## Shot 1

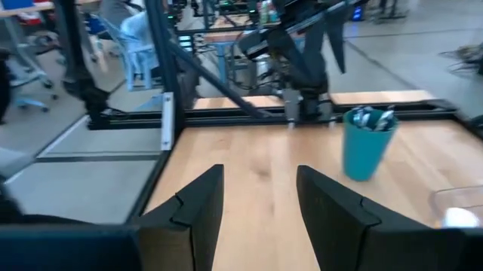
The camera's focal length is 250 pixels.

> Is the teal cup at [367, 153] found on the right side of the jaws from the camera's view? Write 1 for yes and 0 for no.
1
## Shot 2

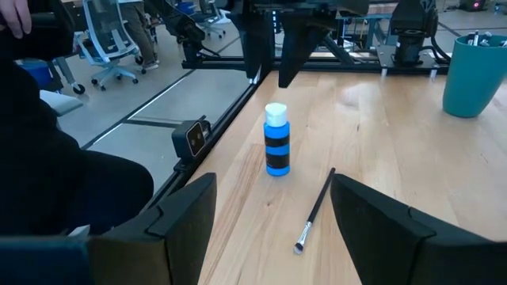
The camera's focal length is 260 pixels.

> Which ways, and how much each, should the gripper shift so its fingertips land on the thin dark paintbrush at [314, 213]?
right by 6.2 centimetres, down by 12.8 centimetres and forward by 15.4 centimetres
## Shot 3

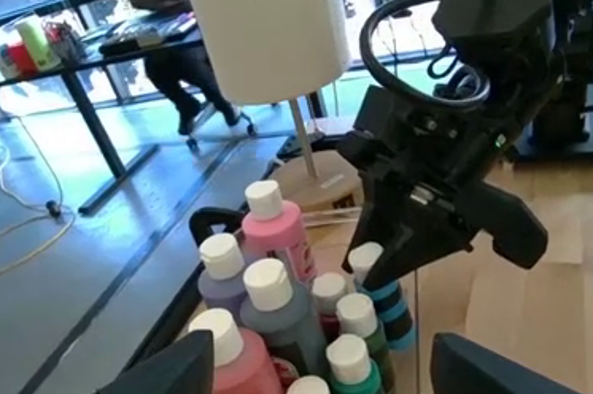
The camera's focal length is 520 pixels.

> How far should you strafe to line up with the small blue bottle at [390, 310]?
right by 8.2 centimetres
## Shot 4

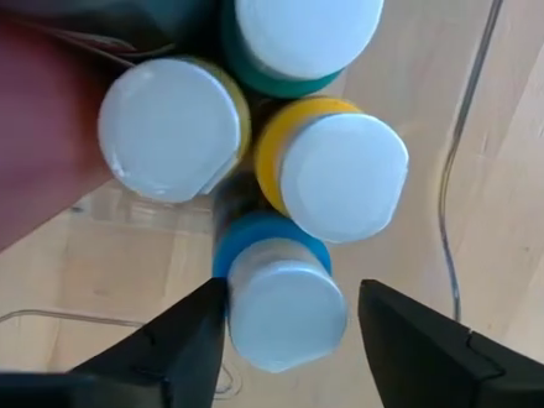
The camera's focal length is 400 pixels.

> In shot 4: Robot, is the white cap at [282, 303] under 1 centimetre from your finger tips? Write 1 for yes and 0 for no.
0
